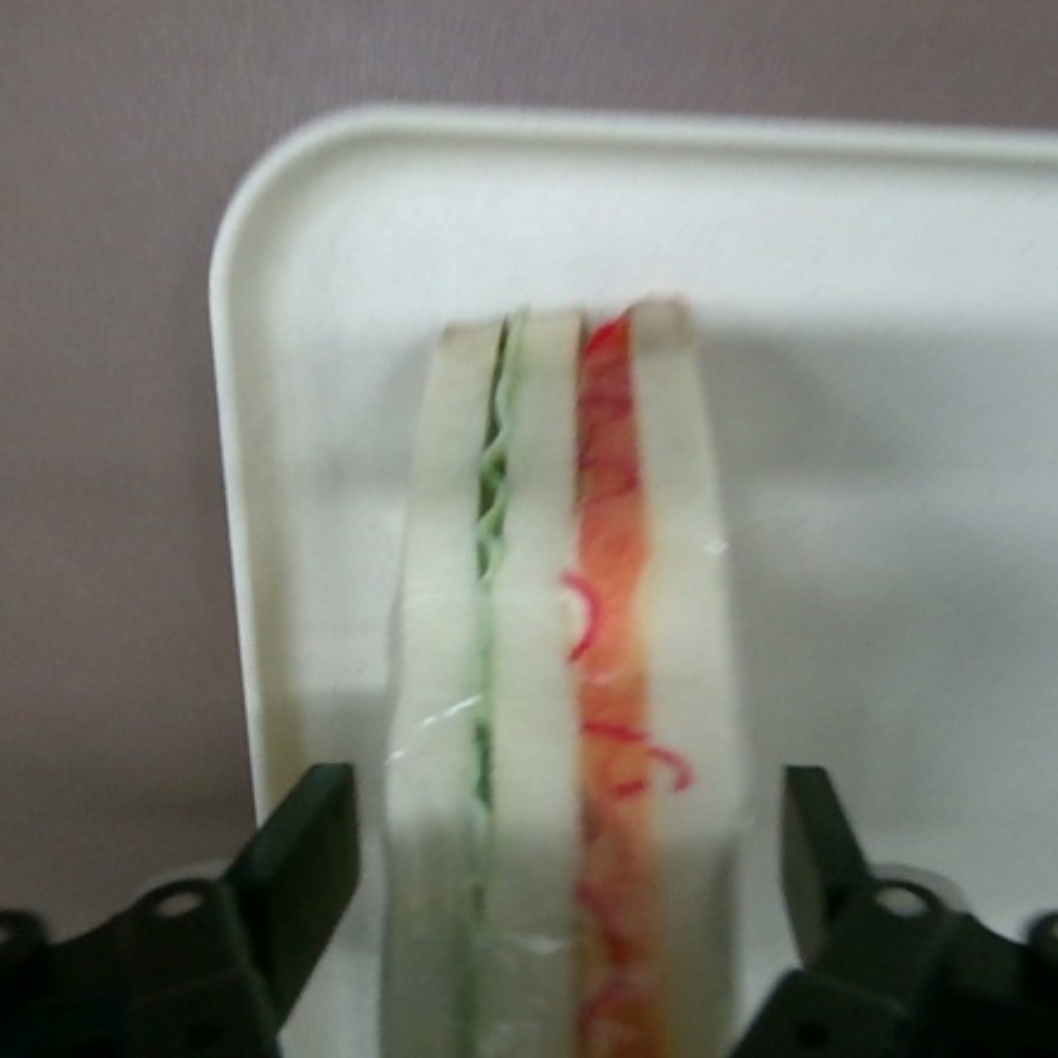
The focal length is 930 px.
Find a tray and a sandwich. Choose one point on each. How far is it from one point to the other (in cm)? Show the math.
Tray: pixel (1016, 393), depth ≈ 18.2 cm
Sandwich: pixel (564, 700), depth ≈ 13.2 cm
Offset in the image plane ≈ 9.9 cm
Depth offset = 18.2 - 13.2 = 5.0 cm
Straight-line distance = √(offset in the image plane² + depth offset²) = √(9.9² + 5.0²) = 11.1 cm
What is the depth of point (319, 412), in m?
0.18
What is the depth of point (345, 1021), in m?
0.22
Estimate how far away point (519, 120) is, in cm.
16.2
